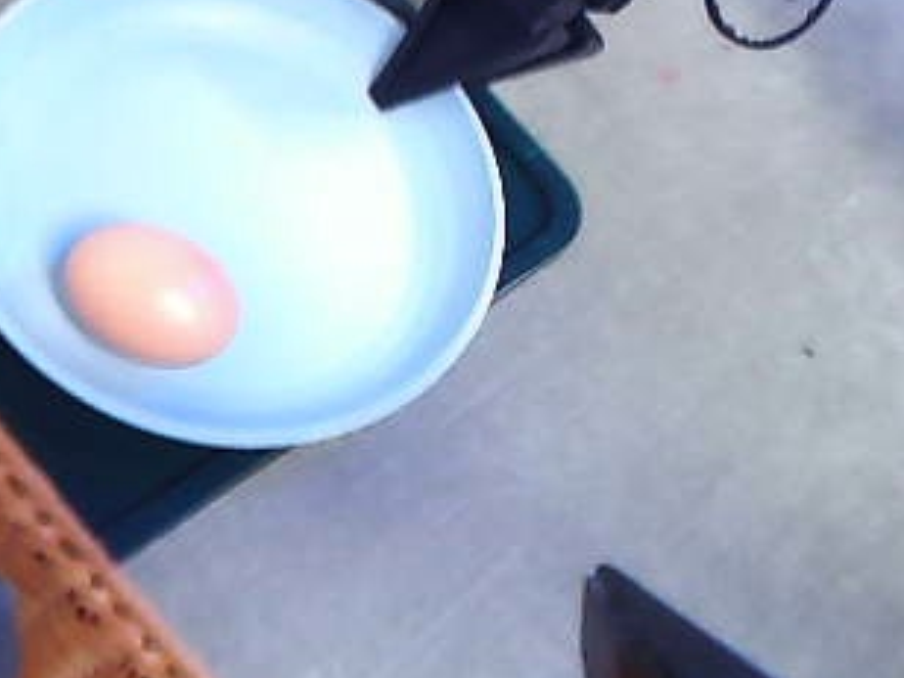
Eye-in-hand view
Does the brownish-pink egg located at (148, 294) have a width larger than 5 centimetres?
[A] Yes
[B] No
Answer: [A]
